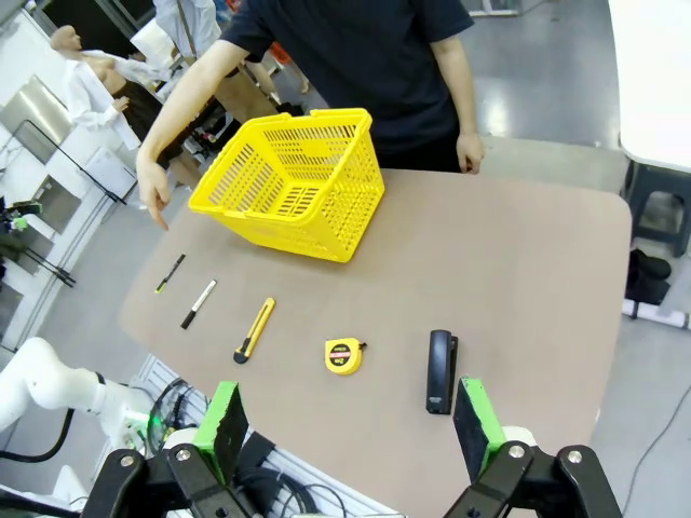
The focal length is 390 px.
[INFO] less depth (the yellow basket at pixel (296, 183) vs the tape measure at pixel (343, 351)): tape measure
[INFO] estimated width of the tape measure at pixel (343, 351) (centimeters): 6.1
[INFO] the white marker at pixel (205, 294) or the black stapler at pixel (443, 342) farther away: white marker
